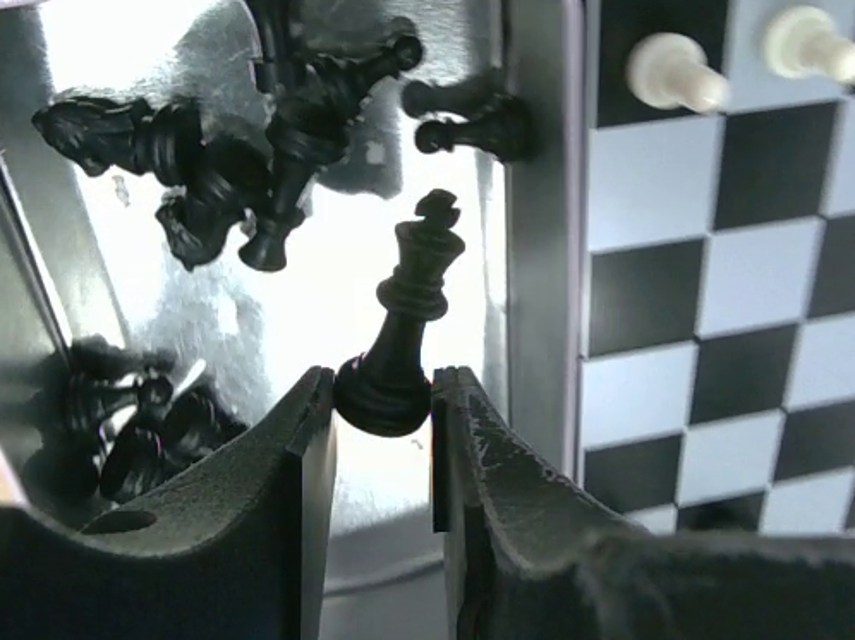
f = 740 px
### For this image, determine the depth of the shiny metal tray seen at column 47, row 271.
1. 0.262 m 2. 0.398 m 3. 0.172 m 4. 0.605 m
3. 0.172 m

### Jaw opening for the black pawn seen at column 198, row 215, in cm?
1.4 cm

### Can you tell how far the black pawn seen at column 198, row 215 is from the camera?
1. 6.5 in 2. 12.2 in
1. 6.5 in

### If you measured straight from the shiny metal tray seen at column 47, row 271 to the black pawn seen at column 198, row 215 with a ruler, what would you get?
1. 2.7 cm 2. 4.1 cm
2. 4.1 cm

